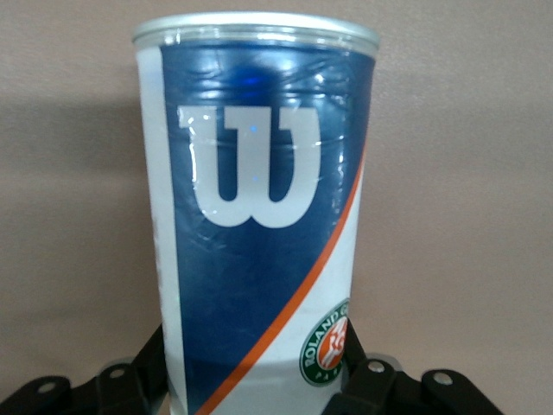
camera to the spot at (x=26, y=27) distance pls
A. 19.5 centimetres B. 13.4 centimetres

B. 13.4 centimetres

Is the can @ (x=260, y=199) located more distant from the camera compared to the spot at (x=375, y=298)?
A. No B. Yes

A. No

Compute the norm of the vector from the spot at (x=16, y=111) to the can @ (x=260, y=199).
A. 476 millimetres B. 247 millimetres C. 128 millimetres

C. 128 millimetres

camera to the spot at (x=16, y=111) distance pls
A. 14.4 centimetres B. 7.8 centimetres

A. 14.4 centimetres

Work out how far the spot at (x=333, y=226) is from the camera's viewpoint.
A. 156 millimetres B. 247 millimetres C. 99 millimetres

C. 99 millimetres

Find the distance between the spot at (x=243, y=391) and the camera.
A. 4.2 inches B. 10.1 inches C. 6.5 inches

A. 4.2 inches

